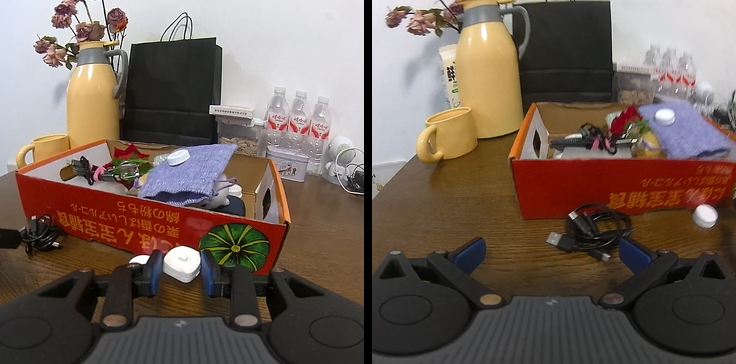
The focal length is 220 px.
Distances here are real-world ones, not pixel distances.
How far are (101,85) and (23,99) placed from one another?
758 millimetres

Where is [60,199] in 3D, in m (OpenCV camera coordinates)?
(-0.135, 0.016, 0.221)

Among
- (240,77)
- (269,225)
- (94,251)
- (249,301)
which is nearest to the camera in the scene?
(249,301)

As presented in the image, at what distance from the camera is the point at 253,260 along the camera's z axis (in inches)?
6.84

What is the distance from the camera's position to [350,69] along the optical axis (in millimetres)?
451

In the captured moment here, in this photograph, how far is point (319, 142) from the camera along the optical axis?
1.694 feet

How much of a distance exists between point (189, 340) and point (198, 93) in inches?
21.50

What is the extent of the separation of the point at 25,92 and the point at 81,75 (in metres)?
0.71

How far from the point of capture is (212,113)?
1.599 feet

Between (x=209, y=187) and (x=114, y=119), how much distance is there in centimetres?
41.0

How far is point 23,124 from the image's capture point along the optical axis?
0.92m

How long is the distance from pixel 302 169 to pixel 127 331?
53.4 centimetres

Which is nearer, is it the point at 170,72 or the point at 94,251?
the point at 94,251

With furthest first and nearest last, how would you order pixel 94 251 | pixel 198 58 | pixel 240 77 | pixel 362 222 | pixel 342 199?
pixel 240 77 > pixel 198 58 > pixel 342 199 > pixel 362 222 > pixel 94 251

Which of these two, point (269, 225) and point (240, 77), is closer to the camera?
point (269, 225)

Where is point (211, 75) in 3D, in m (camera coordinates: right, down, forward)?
(0.072, -0.258, 0.495)

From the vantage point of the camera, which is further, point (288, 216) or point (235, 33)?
point (235, 33)

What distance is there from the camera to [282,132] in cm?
54.8

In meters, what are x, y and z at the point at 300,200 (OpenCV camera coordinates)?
(0.229, 0.032, 0.386)

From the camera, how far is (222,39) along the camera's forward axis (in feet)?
1.82

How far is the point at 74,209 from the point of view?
0.718ft

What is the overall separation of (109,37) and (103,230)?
545 millimetres

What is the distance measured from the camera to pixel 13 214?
0.904ft
